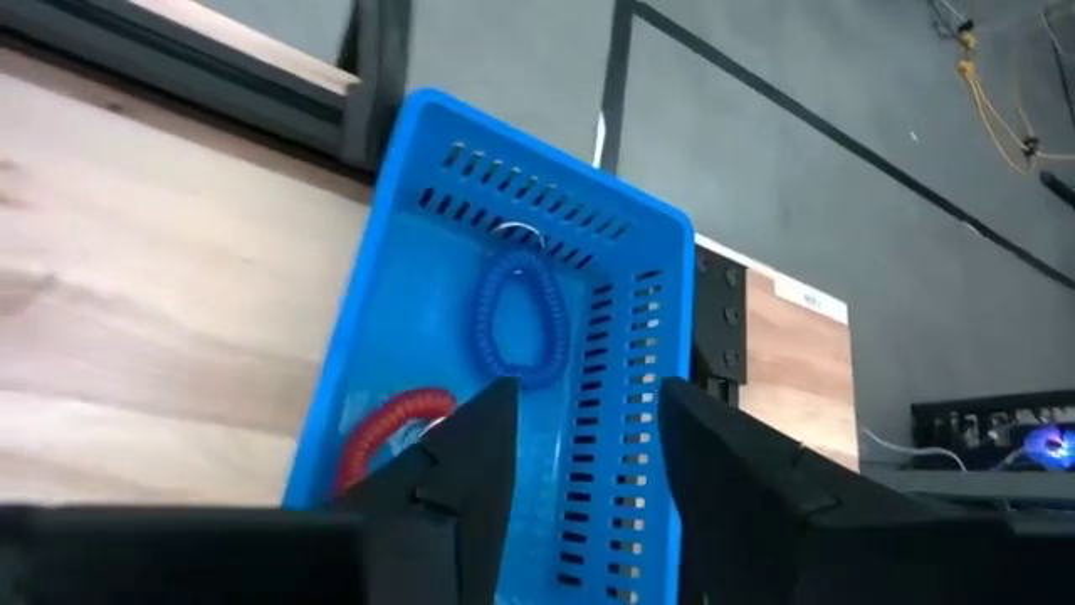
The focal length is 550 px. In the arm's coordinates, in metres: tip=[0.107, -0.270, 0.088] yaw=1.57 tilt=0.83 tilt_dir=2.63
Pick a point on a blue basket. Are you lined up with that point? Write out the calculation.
Blue basket: pixel (541, 441)
Spot straight below the gripper: (428, 444)
Error right in the picture ≈ 0.044 m
Error up in the picture ≈ 0.004 m
Picture right, in the arm's axes = (cos(yaw), sin(yaw)) = (cos(1.57), sin(1.57)) = (0.001, 1.000)
Picture up, in the arm's axes = (-sin(yaw), cos(yaw)) = (-1.000, 0.001)
Move = error right × picture right + error up × picture up = 0.044 × (0.001, 1.000) + 0.004 × (-1.000, 0.001) = (-0.004, 0.044) m
New position = tip + move = (0.107, -0.270) + (-0.004, 0.044) = (0.103, -0.226) m
Length of the move = √((-0.004)² + 0.044²) = 0.044 m
Lined up (within 0.02 m)? 0.044 ≥ 0.02, so no
